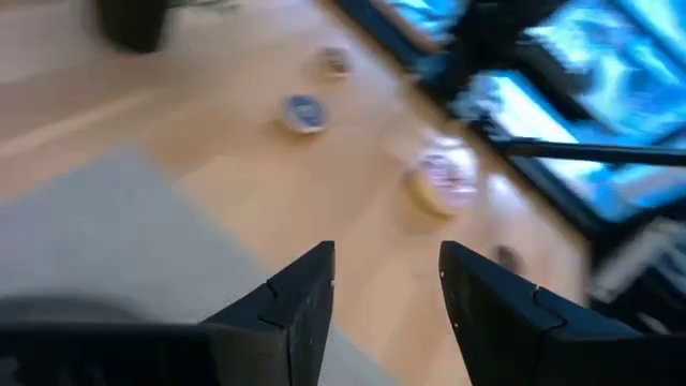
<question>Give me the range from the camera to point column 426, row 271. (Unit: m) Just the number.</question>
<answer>0.378</answer>
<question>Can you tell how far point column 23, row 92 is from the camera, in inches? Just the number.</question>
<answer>10.7</answer>
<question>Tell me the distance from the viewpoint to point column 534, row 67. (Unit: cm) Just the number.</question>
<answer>74.8</answer>
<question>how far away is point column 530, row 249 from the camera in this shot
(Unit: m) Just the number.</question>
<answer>0.494</answer>
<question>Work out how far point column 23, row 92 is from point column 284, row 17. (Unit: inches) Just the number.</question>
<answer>12.8</answer>
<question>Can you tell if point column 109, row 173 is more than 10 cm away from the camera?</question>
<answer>yes</answer>
